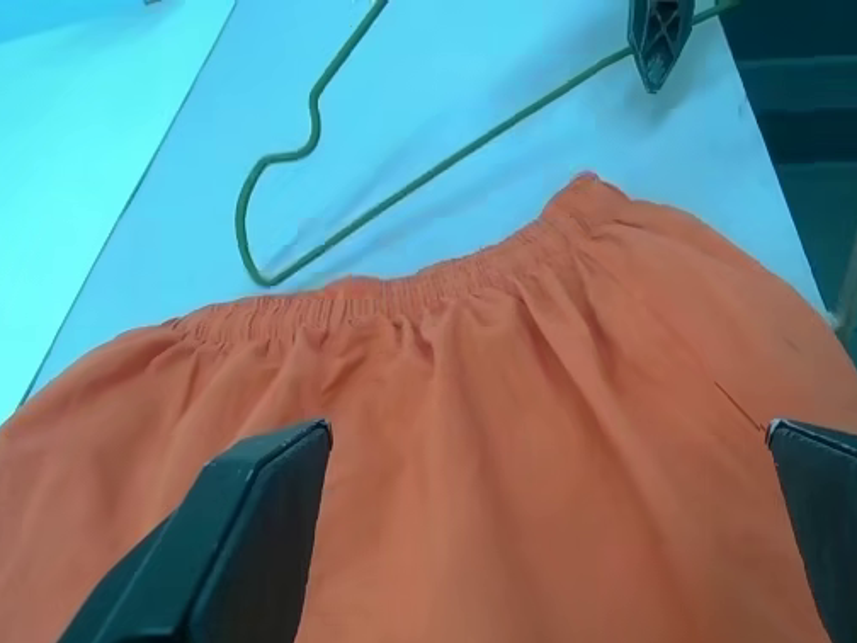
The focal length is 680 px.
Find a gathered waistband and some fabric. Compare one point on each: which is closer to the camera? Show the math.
Gathered waistband: pixel (587, 203), depth ~ 29.4 cm
Fabric: pixel (558, 579), depth ~ 19.9 cm
Compare the depths: 19.9 < 29.4
Closer: fabric
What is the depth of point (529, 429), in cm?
23.2
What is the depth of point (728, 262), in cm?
25.4
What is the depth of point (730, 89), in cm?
36.0
